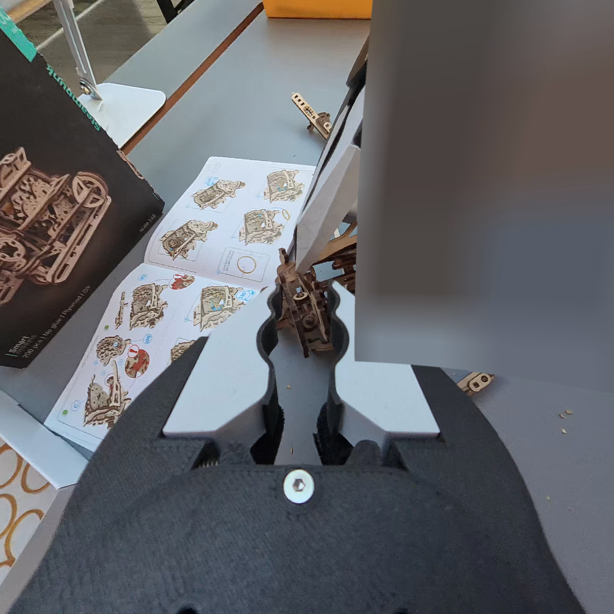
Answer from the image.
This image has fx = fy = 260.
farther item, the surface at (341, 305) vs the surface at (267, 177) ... the surface at (267, 177)
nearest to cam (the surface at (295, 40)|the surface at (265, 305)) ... the surface at (265, 305)
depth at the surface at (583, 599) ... 12.6 centimetres
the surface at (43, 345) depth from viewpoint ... 23.2 centimetres
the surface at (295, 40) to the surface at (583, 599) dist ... 61.8 centimetres
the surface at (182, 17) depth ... 47.8 centimetres
